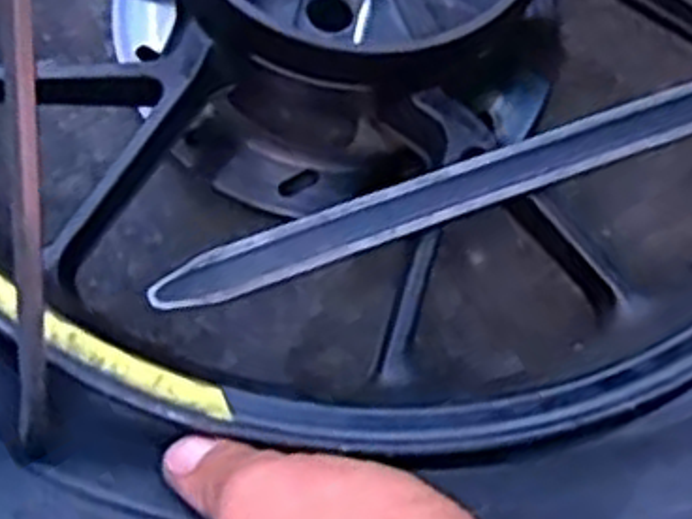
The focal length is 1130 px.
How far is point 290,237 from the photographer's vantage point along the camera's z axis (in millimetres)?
442

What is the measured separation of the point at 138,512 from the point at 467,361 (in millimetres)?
206

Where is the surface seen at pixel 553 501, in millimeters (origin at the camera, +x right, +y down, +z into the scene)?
(63, 74, 362)

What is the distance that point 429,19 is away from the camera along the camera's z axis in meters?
0.46

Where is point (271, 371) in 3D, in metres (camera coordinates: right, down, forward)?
(-0.034, 0.049, 0.507)

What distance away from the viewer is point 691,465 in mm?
365

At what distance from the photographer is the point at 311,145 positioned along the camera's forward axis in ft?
1.76

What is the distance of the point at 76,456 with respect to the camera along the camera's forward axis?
1.244 feet

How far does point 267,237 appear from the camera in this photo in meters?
0.44

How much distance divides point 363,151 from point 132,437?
0.20 m

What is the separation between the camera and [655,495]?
0.36 m

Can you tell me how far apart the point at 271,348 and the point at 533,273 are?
126 mm

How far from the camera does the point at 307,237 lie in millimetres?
443

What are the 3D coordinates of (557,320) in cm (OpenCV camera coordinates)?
(9.5, 2.7, 52.9)

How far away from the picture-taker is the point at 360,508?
0.31 meters

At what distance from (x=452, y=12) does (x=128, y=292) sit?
190 mm
